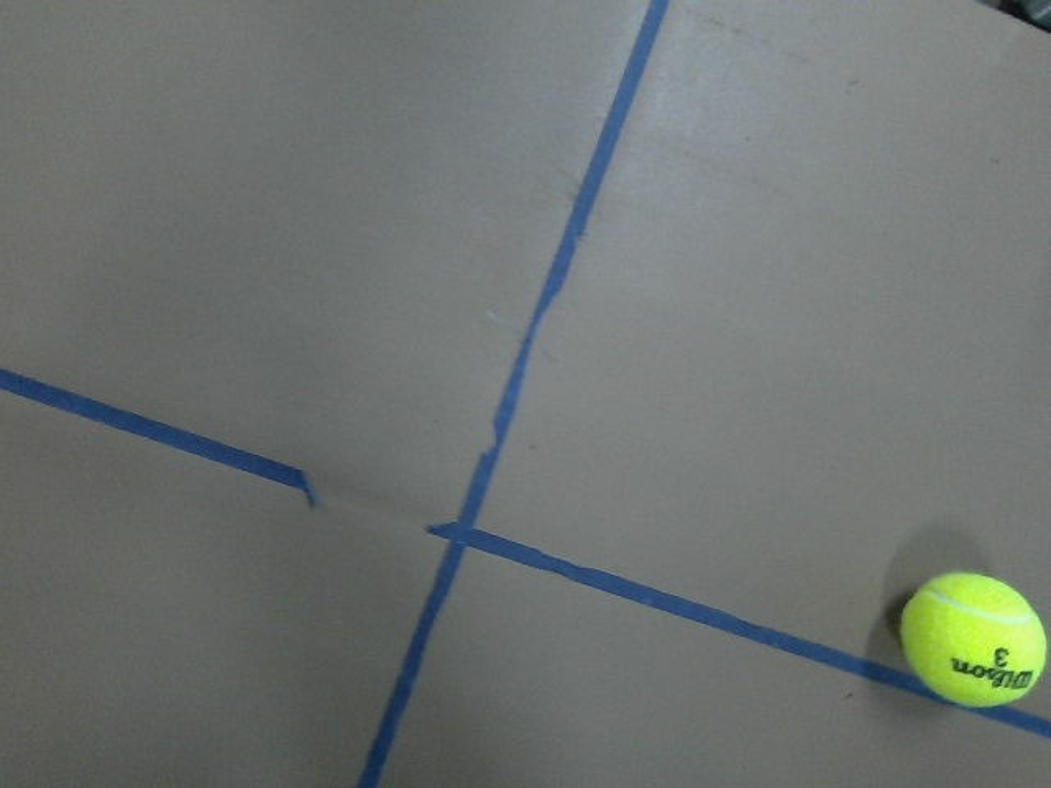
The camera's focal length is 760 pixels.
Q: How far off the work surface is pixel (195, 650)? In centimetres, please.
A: 0.0 cm.
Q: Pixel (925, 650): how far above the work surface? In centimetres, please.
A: 3.7 cm.
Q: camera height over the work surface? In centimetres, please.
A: 41.3 cm.
